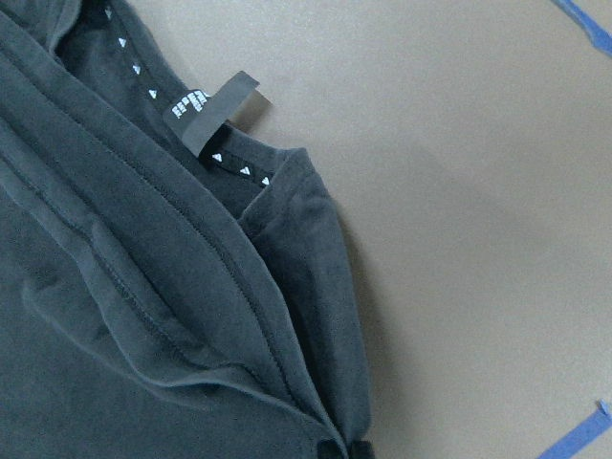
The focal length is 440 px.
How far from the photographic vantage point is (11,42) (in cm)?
26.4

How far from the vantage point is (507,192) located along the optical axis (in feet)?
0.782

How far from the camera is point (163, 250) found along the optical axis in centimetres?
23.2

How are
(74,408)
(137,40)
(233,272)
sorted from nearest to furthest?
(233,272) < (74,408) < (137,40)

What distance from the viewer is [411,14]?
0.248 metres

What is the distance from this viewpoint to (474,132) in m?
0.242

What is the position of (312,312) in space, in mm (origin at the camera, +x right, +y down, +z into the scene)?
(2, 39, 206)

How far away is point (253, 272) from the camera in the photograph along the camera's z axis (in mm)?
214

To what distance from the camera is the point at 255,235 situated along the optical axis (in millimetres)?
232

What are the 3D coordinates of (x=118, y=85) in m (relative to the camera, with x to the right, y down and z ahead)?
(-0.114, -0.086, 0.267)

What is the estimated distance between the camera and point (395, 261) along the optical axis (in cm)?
25.0

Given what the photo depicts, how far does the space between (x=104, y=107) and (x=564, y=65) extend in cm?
25.2

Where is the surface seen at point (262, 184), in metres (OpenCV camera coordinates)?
(-0.025, -0.024, 0.245)

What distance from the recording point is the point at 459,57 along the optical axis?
24.3 centimetres

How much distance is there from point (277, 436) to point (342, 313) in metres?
0.067

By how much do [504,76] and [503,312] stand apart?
0.417 feet

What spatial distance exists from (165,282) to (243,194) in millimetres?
63

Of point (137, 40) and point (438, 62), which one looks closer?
point (438, 62)

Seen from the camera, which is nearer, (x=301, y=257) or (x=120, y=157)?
(x=301, y=257)

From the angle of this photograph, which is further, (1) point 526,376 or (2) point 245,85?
(2) point 245,85

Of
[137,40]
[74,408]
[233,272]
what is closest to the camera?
[233,272]

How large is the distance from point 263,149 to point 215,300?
3.38 inches

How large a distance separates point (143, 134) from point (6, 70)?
9.9cm
